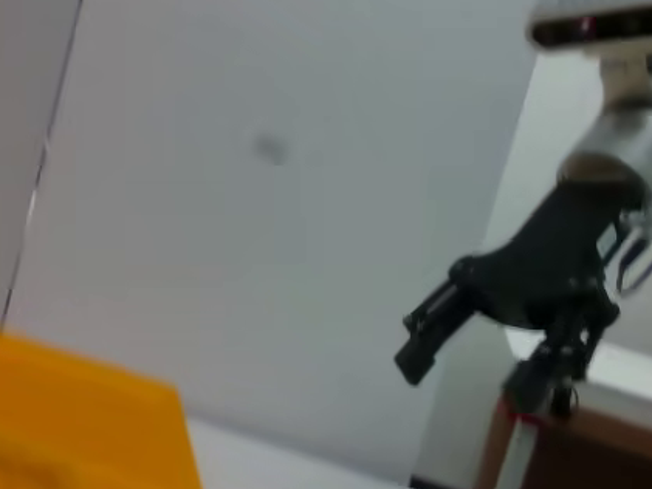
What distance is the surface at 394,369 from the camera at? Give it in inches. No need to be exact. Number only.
32
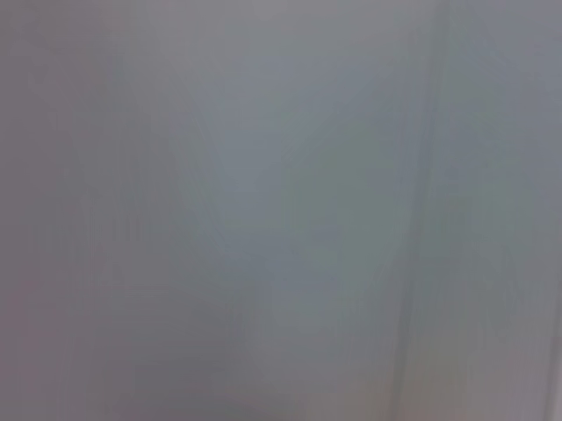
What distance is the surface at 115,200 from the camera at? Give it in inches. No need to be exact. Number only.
13
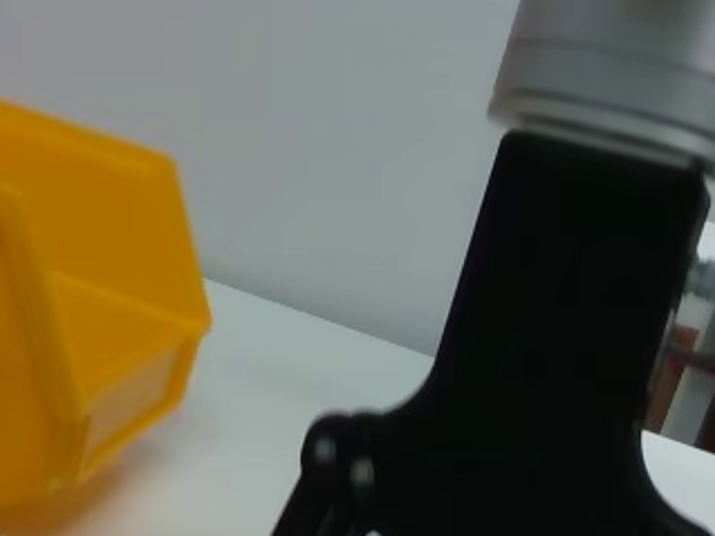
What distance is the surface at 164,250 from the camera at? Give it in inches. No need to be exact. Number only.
21
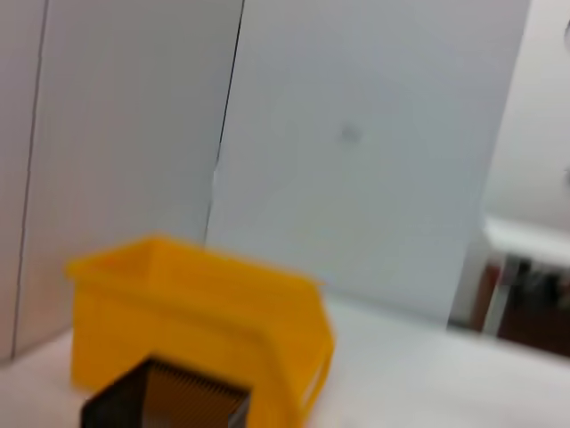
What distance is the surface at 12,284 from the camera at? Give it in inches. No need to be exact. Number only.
20
